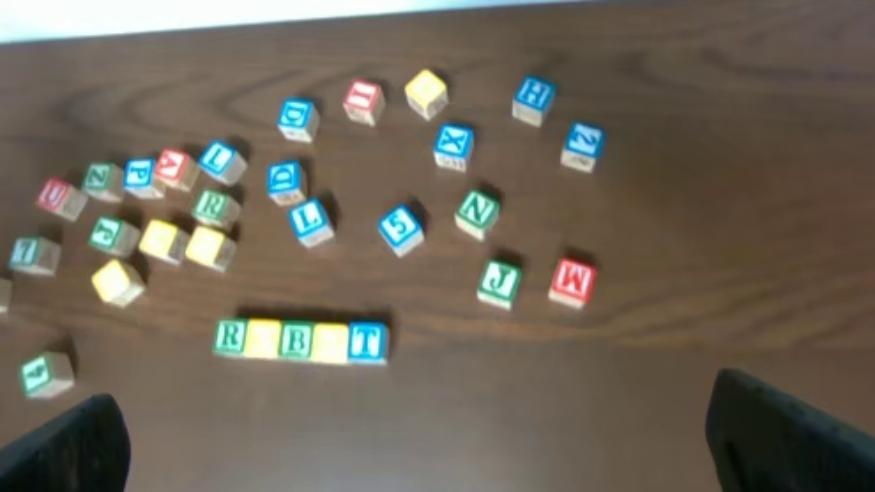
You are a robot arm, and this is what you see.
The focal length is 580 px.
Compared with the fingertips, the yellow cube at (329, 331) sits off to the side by 2.5 inches to the left.
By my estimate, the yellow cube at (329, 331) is 19.3 inches from the camera.
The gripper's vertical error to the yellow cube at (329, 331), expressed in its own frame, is 8.7 inches down.
